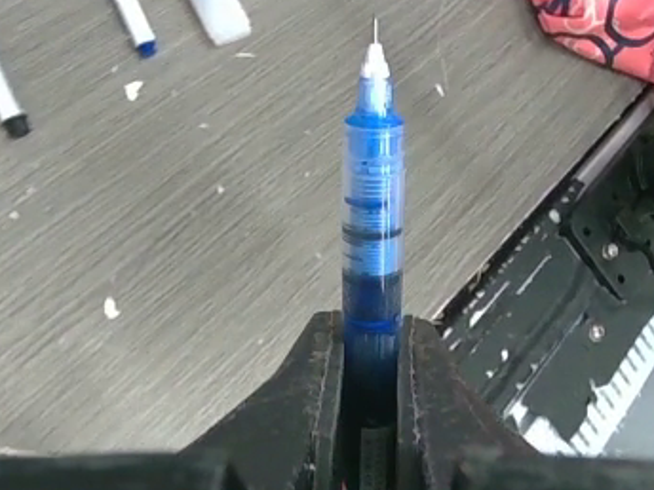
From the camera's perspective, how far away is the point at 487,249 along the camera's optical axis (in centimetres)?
44.4

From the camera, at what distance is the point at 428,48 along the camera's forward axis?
456 millimetres

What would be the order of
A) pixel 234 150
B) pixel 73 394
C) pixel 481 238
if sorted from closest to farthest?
pixel 73 394 → pixel 234 150 → pixel 481 238

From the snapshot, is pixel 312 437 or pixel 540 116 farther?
pixel 540 116

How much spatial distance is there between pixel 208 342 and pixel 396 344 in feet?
0.800

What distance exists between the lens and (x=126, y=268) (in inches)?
13.65

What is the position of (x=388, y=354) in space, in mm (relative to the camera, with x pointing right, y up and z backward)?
(10, -18, -122)

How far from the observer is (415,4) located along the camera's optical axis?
0.459 m

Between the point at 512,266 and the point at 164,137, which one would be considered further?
the point at 512,266

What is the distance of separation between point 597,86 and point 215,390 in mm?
349

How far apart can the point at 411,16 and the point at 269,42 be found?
0.102 m

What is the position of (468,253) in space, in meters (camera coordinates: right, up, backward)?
(0.084, -0.005, -0.437)

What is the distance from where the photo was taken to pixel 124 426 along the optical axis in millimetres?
332

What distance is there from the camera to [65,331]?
330 millimetres

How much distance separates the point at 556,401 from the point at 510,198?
127 mm

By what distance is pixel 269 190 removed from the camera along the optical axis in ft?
1.271

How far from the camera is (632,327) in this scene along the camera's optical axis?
0.480m

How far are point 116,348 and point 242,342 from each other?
0.193ft

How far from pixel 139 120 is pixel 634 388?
0.344 metres

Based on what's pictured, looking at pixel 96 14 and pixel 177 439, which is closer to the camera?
pixel 177 439

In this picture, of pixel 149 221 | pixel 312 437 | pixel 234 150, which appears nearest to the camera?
pixel 312 437

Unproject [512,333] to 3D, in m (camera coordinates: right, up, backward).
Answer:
(0.111, -0.053, -0.438)

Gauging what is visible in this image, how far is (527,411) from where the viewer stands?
429 millimetres
